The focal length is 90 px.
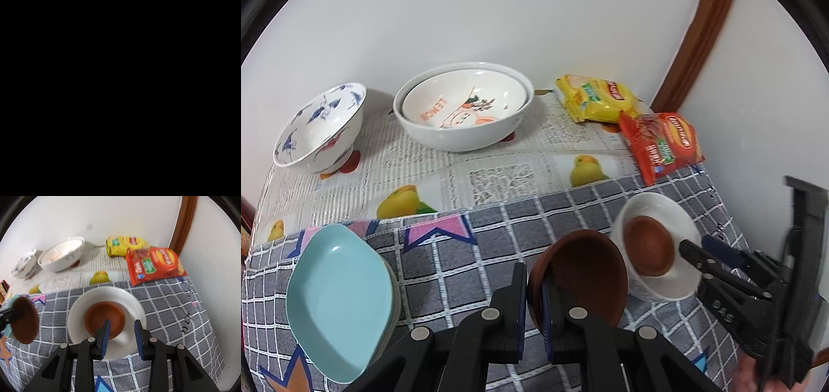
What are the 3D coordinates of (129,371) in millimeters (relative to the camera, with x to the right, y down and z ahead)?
(14, 135, 134)

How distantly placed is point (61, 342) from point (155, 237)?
55.6cm

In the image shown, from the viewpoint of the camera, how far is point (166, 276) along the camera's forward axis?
24.7 cm

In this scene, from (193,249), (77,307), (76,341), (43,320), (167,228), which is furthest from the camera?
(167,228)

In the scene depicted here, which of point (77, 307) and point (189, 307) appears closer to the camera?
point (77, 307)

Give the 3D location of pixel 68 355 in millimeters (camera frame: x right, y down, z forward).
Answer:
(-45, 47, 58)

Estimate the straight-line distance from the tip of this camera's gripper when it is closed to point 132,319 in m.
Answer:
0.035

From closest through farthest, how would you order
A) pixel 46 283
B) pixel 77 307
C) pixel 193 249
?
1. pixel 77 307
2. pixel 46 283
3. pixel 193 249

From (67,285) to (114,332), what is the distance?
19.0cm

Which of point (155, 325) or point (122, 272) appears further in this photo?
point (122, 272)

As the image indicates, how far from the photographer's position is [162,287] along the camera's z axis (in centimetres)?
24.9

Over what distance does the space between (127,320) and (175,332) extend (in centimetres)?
11.3

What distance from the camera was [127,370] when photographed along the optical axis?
13.5cm

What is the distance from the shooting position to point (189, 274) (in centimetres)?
37.3

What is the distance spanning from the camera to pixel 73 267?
27.8 centimetres

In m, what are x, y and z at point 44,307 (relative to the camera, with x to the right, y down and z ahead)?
(-0.215, 0.025, 0.188)

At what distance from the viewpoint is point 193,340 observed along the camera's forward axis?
6.39 inches

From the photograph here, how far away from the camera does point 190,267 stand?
1.179ft

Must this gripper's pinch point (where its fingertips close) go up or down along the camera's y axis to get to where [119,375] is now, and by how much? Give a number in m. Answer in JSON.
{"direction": "down", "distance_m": 0.104}

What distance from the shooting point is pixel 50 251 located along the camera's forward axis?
0.267 meters

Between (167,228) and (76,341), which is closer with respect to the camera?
(76,341)

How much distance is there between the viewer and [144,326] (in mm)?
132

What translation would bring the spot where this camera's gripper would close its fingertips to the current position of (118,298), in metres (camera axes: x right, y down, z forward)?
(-0.008, -0.037, 0.040)

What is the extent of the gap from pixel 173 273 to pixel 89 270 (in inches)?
10.16

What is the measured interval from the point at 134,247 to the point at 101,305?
246mm

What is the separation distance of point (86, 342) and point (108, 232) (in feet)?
1.389

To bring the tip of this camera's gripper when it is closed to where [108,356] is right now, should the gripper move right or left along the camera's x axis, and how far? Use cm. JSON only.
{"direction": "left", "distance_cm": 2.0}
